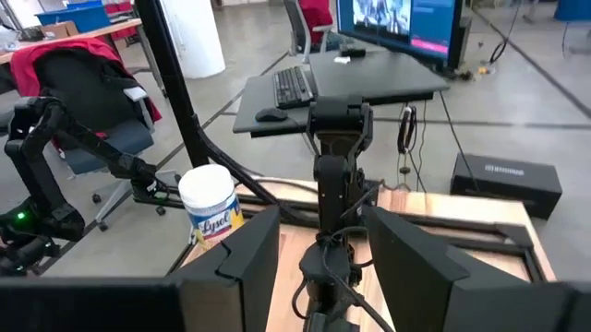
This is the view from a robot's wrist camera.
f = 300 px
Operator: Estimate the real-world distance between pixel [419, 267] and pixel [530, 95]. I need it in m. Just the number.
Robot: 3.94
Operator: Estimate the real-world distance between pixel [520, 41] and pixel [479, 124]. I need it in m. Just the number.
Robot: 2.83
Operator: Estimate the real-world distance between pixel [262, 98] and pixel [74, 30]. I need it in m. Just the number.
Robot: 2.83
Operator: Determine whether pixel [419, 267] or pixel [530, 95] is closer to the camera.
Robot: pixel [419, 267]
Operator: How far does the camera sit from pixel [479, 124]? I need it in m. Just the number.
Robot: 2.75
